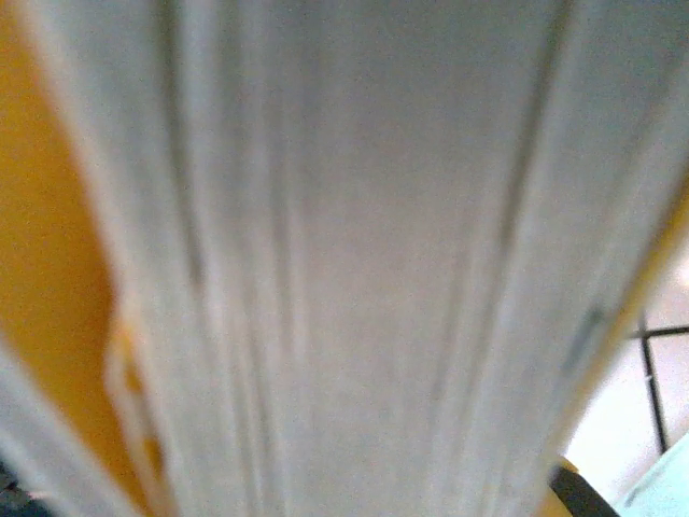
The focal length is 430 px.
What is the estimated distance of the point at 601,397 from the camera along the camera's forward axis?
22.5 cm

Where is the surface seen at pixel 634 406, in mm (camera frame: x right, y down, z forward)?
(146, 72, 212)

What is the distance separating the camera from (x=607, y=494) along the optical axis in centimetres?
21.0

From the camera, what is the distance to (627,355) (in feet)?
0.728

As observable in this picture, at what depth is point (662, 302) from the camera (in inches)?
8.49

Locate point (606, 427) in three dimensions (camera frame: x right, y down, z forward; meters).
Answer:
(0.136, 0.085, 0.219)

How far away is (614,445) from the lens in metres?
0.214

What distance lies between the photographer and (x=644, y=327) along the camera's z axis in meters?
0.219

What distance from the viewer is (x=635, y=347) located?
8.66 inches

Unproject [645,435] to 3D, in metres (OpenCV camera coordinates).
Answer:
(0.147, 0.084, 0.205)

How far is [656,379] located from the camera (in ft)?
0.685

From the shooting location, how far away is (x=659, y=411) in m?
0.204
